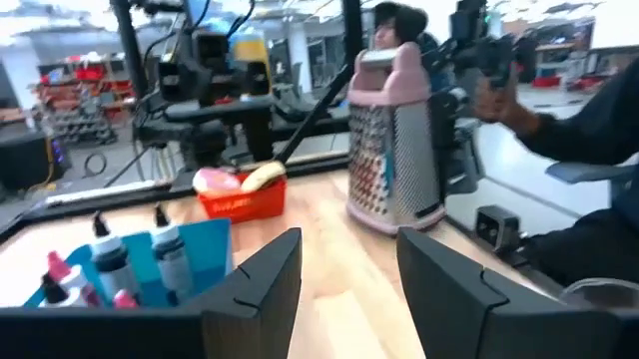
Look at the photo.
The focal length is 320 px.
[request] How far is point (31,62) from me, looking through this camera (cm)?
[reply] 404.6 centimetres
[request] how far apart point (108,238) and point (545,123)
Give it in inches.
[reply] 29.0 inches
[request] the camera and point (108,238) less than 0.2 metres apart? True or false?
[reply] false
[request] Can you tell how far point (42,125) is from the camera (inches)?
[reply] 165.6 inches
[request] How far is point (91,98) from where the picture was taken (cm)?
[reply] 437.0 centimetres
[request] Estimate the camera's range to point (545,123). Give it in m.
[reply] 0.619 metres
